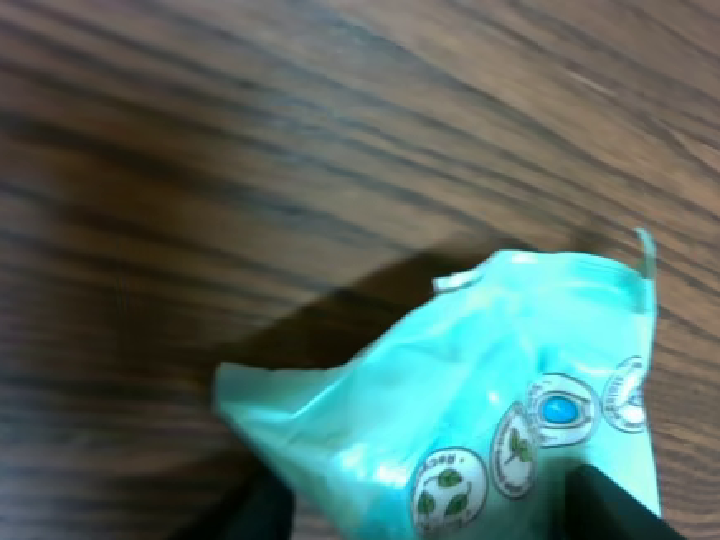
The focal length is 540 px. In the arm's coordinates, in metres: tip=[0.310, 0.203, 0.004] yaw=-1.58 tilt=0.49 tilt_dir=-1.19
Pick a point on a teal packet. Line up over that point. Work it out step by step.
Teal packet: at (426, 438)
Spot straight below the gripper: (426, 491)
Error right in the picture ≈ -0.005 m
Error up in the picture ≈ 0.017 m
Picture right, in the arm's axes = (cos(yaw), sin(yaw)) = (cos(-1.58), sin(-1.58)) = (-0.009, -1.000)
Picture up, in the arm's axes = (-sin(yaw), cos(yaw)) = (1.000, -0.009)
Move = error right · picture right + error up · picture up = -0.005 · (-0.009, -1.000) + 0.017 · (1.000, -0.009) = (0.017, 0.005) m
New position = tip + move = (0.310, 0.203) + (0.017, 0.005) = (0.327, 0.208) m
Distance to move = √(0.017² + 0.005²) = 0.018 m
Lined up before the move (within 0.02 m)? 0.018 < 0.02, so yes
